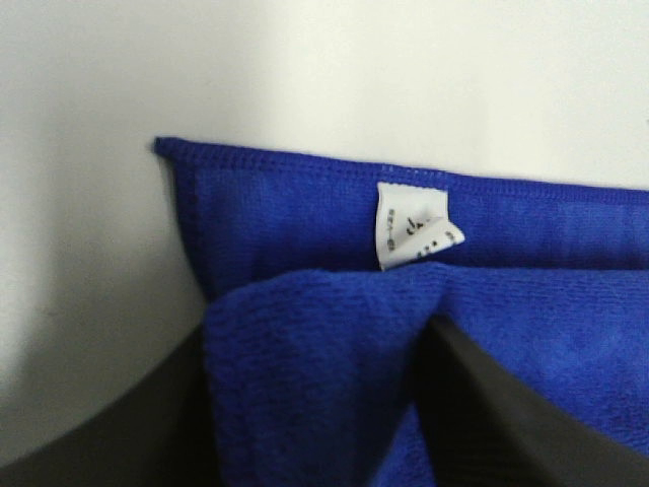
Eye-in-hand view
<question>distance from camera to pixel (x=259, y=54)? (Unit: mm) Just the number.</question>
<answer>132</answer>
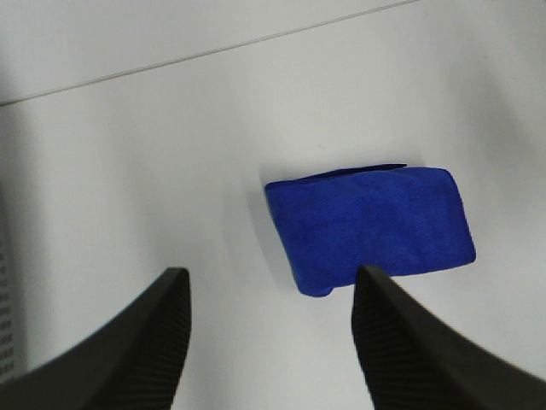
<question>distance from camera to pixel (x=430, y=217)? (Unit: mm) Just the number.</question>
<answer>390</answer>
